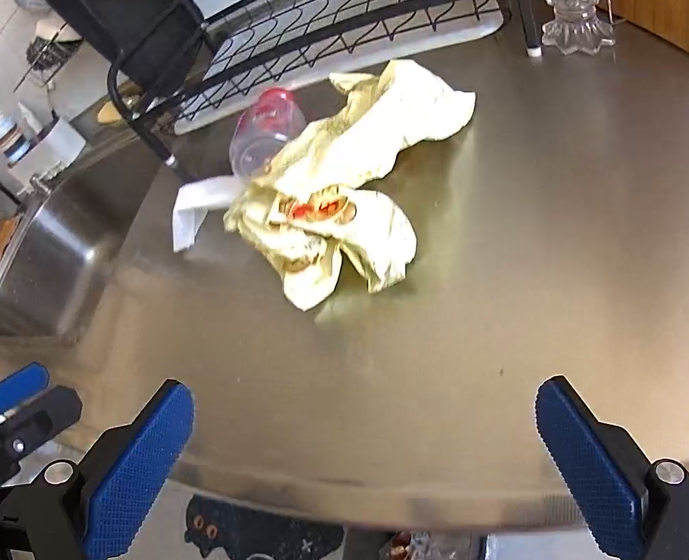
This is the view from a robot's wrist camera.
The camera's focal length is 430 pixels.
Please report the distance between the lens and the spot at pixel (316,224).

223 millimetres

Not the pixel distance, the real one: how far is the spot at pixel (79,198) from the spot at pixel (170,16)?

495 millimetres

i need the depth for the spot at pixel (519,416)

174 millimetres

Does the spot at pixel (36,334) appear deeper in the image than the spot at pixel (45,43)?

yes

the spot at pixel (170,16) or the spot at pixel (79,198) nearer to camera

the spot at pixel (170,16)

